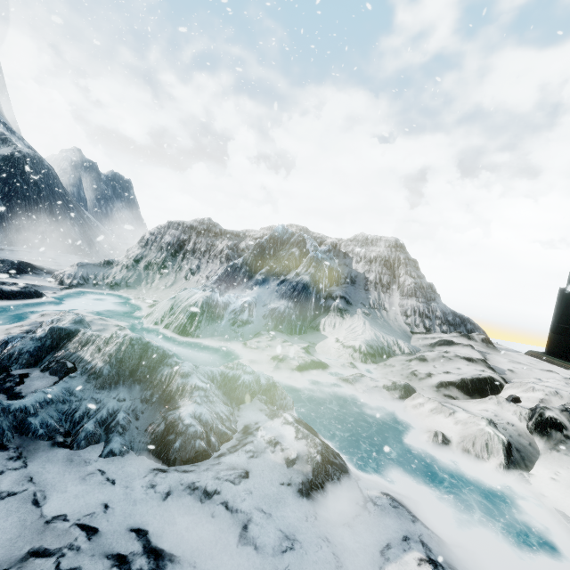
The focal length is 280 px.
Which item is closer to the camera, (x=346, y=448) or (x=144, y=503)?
(x=144, y=503)

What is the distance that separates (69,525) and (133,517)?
53 cm

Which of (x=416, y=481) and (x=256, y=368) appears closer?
(x=416, y=481)

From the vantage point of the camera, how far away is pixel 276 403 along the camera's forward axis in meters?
5.59

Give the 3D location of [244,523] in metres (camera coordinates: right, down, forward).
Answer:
(-0.43, 2.51, 3.00)

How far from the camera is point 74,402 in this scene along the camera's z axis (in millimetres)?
3990

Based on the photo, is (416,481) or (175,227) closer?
(416,481)

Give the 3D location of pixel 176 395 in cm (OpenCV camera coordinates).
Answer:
(-170, 174, 448)

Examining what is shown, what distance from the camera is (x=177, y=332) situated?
9.38 m

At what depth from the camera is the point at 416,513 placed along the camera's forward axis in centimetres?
369

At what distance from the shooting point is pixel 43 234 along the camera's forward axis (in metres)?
29.6

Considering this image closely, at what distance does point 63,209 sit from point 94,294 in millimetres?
26411

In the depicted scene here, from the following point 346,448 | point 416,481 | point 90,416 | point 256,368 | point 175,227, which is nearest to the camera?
point 90,416

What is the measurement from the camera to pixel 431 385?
298 inches

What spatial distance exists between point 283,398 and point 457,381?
4.76 metres

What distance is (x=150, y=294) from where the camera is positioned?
15.4 metres

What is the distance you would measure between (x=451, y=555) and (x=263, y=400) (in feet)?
10.6

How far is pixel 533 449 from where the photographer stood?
523 cm

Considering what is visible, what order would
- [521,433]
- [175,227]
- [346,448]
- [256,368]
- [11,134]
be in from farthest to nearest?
1. [11,134]
2. [175,227]
3. [256,368]
4. [521,433]
5. [346,448]

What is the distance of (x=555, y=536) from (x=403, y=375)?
458 cm

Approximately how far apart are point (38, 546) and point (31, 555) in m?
0.09

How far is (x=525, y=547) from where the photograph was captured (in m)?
3.70

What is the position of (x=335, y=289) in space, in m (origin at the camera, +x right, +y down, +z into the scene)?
(2.53, 0.25, 14.35)
